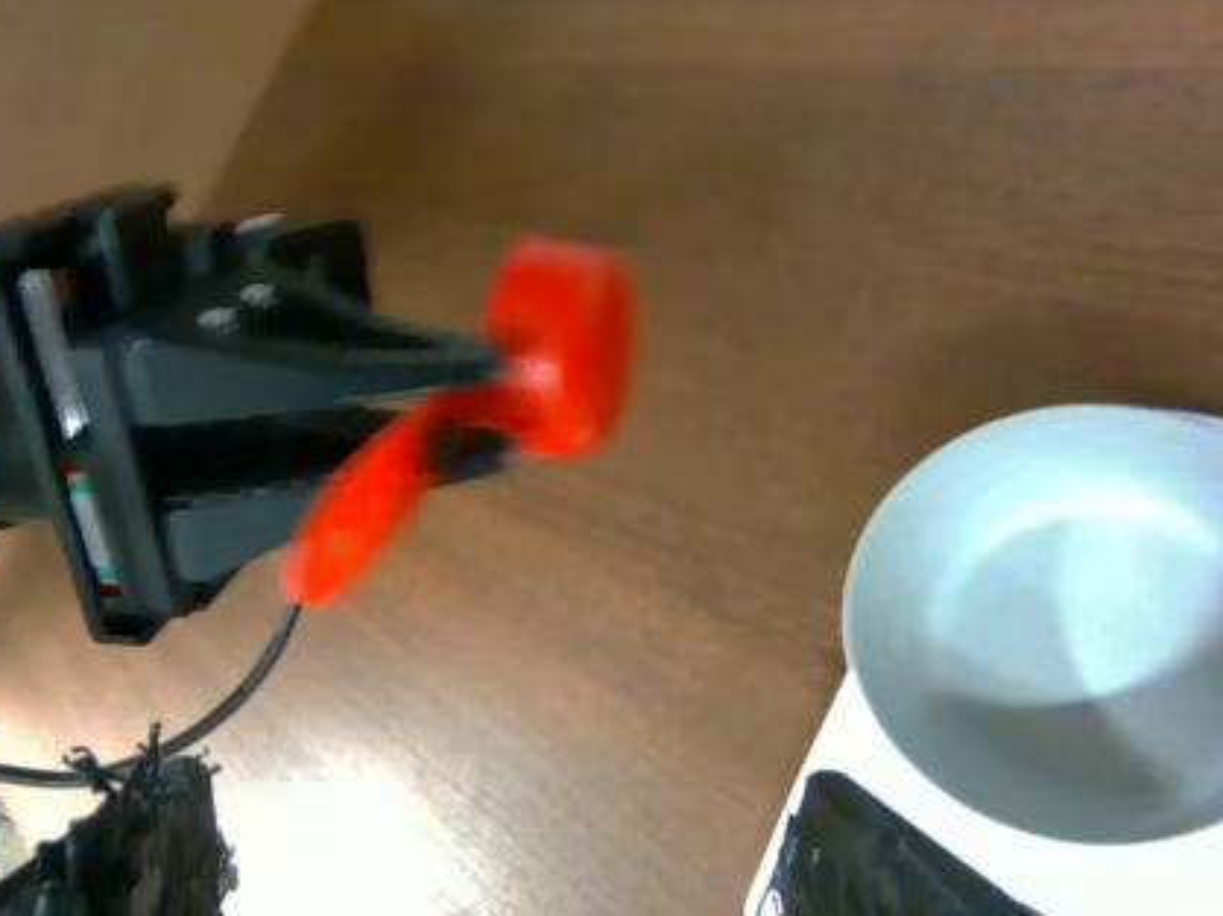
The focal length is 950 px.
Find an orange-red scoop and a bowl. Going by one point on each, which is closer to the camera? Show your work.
Orange-red scoop: pixel (551, 405), depth: about 23.0 cm
Bowl: pixel (1101, 607), depth: about 28.6 cm
Depths: 23.0 < 28.6
Closer: orange-red scoop
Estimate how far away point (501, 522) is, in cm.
50.8
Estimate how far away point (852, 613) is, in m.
0.29
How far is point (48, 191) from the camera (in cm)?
80.6
